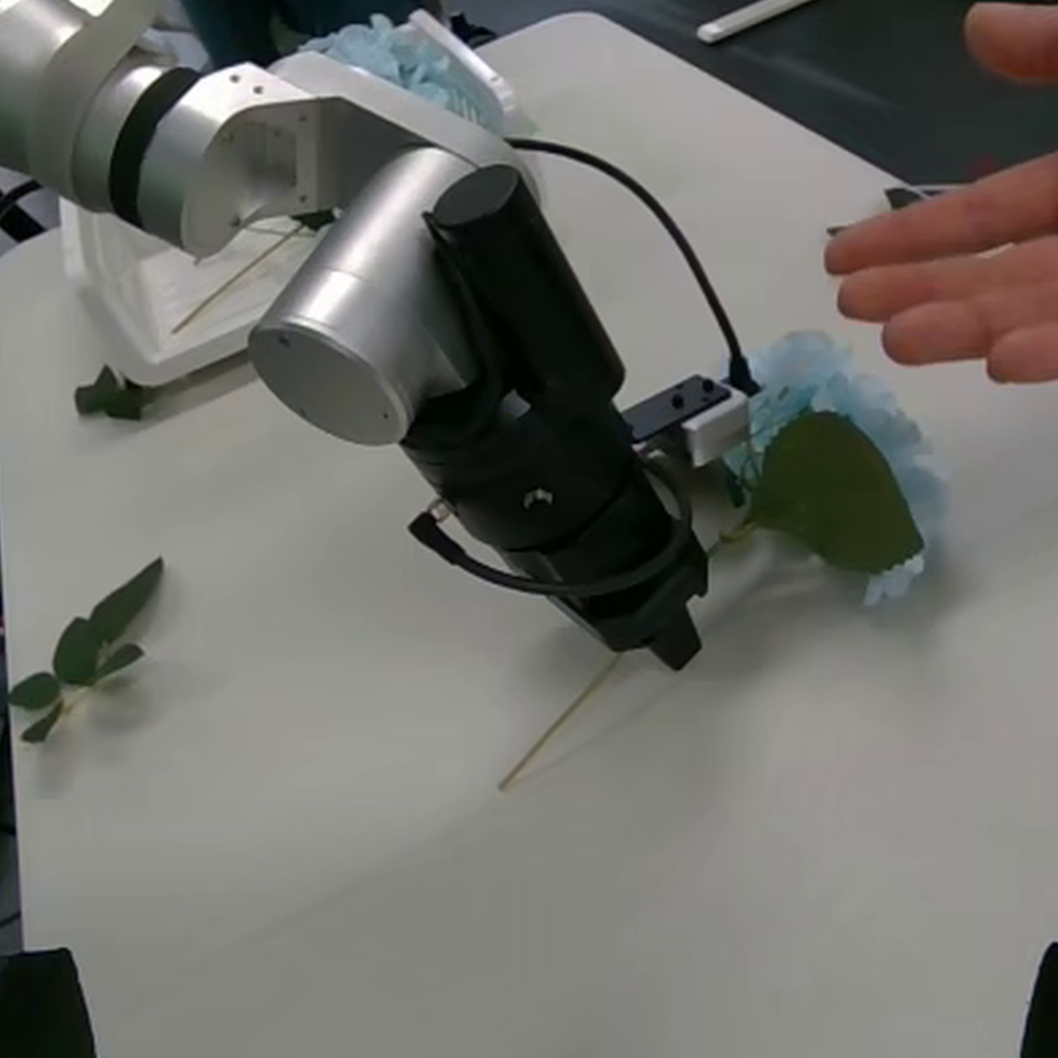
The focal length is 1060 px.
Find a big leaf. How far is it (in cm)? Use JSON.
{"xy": [830, 488], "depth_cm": 52.0}
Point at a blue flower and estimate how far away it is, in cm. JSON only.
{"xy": [790, 380], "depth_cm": 56.7}
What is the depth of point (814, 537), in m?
0.547
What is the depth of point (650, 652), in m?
0.560
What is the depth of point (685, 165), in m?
0.916
